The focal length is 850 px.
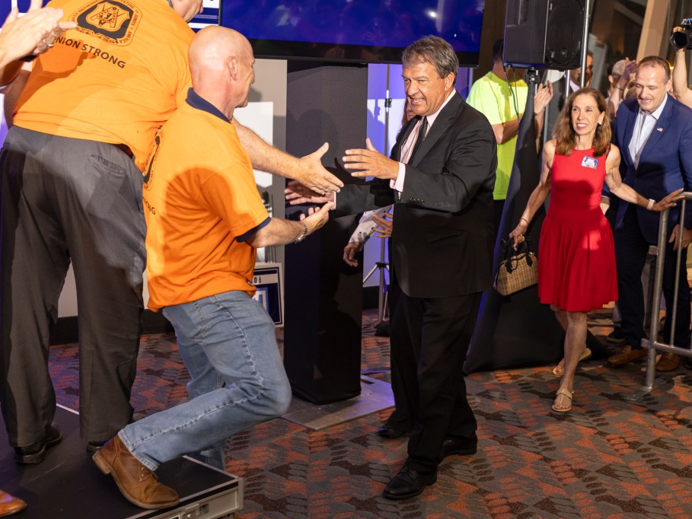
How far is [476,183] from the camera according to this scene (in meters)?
3.34

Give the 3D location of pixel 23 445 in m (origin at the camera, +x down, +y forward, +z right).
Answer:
(0.64, 2.90, -1.10)

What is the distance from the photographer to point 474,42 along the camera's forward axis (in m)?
4.79

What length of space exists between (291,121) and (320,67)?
0.32m

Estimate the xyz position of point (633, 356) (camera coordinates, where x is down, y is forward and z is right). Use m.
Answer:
(0.62, 5.42, 1.83)

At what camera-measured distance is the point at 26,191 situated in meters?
2.78

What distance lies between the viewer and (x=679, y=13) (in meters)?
9.13

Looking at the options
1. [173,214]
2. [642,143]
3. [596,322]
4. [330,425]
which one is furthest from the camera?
[596,322]

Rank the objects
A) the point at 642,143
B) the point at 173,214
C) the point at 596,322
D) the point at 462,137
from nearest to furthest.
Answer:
the point at 173,214
the point at 462,137
the point at 642,143
the point at 596,322

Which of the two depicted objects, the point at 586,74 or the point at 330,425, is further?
the point at 586,74

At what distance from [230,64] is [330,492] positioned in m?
1.80

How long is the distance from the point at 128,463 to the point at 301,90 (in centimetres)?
235

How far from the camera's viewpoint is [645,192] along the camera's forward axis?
5.29 metres

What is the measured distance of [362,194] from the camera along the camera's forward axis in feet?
12.3

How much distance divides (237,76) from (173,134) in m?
0.26

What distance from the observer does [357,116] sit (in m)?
4.44

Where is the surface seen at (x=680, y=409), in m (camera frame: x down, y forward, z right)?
(0.82, 4.63, 1.82)

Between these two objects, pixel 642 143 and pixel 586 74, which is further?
pixel 586 74

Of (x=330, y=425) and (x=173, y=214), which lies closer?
(x=173, y=214)

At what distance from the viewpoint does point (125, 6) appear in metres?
2.83

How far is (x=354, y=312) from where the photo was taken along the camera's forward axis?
4.54m

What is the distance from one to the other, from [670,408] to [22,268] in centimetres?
348

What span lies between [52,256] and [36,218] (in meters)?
0.15
